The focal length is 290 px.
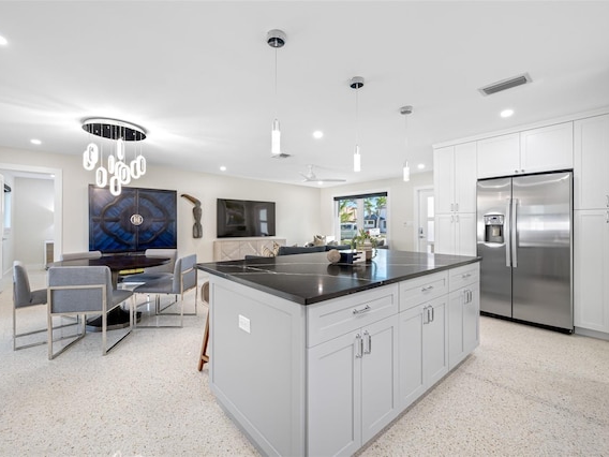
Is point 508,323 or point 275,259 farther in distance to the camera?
point 508,323

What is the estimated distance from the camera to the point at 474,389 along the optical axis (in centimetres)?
217

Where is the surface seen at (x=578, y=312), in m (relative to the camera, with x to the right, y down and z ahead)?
(3.04, 0.93, 3.24)

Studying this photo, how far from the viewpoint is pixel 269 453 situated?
4.73 ft

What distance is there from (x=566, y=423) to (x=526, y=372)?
2.07 ft

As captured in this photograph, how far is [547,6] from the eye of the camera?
1685 mm

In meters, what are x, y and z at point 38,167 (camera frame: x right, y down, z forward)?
(-4.35, -0.99, 4.74)

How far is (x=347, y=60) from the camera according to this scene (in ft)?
7.28

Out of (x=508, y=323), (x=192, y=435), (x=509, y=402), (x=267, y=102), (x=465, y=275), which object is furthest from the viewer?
(x=508, y=323)

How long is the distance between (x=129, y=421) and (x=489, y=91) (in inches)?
152

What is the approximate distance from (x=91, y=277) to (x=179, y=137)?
2.27 meters

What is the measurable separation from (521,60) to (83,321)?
4817 mm

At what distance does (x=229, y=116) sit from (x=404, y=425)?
3273 mm

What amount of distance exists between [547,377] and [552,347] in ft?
2.63

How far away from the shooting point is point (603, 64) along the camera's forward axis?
7.53 feet

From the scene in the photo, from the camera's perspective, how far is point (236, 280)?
167cm

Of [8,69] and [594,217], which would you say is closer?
[8,69]

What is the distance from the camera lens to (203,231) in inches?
268

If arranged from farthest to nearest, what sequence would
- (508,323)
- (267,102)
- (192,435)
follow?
(508,323) > (267,102) > (192,435)

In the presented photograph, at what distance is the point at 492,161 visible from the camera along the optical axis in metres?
3.82

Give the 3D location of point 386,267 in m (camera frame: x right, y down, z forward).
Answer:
(0.60, 0.29, 2.14)

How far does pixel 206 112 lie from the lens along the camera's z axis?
319cm
